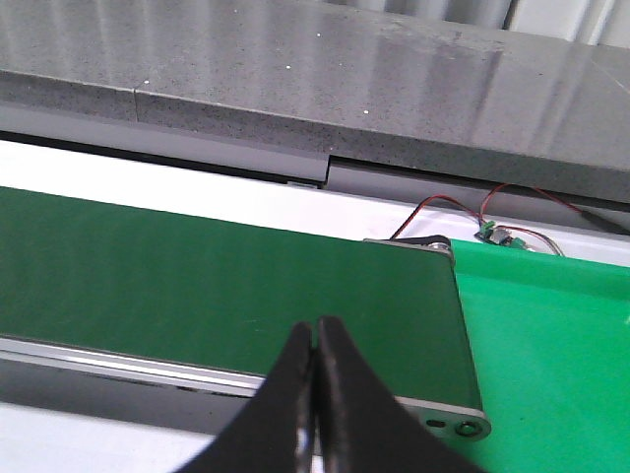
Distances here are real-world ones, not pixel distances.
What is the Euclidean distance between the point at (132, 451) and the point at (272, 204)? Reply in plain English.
I get 0.307 meters.
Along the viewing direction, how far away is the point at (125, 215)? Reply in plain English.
Approximately 0.403 meters.
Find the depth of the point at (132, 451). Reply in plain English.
The camera is 0.317 meters from the point at (132, 451).
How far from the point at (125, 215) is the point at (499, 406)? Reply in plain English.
Roughly 0.332 meters in a straight line.
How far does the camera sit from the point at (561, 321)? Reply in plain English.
The point at (561, 321) sits about 0.454 meters away.
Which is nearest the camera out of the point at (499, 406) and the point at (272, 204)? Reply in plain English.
The point at (499, 406) is closest.
